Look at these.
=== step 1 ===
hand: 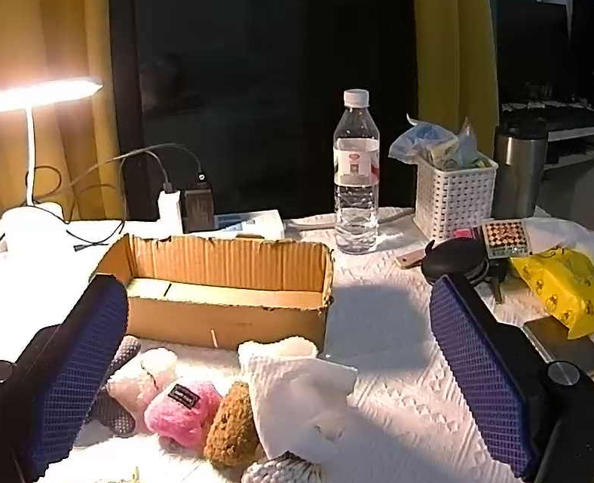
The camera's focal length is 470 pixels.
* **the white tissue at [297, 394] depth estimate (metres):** 0.33
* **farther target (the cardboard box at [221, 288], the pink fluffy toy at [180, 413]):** cardboard box
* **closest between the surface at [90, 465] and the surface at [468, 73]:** surface at [90, 465]
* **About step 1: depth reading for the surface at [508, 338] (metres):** 0.09
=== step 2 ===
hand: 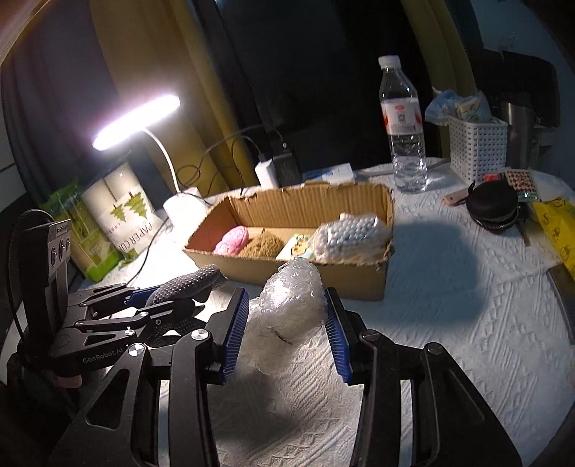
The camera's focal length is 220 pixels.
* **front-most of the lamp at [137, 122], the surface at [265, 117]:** lamp at [137, 122]
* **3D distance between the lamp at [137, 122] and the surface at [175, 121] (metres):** 0.28
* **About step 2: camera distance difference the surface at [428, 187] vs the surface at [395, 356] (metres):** 0.25
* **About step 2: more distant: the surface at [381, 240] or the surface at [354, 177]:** surface at [354, 177]
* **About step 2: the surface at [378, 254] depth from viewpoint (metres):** 0.18
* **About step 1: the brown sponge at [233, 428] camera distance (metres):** 0.33
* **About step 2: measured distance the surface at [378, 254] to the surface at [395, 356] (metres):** 0.13
